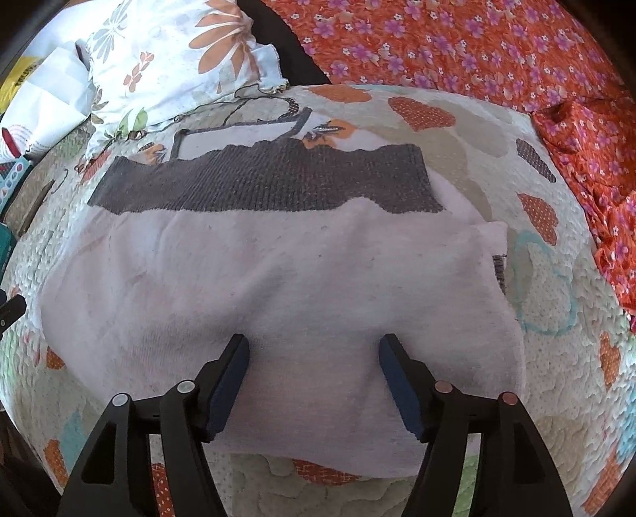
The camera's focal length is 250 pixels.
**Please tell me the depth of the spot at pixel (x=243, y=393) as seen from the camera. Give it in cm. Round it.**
10 centimeters

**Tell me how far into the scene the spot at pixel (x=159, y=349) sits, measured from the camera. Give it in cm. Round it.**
11 centimeters

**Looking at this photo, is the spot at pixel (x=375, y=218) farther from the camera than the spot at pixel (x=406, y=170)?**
no

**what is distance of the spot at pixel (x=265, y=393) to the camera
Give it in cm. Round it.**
10 centimeters

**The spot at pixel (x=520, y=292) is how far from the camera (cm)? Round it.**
13 centimeters

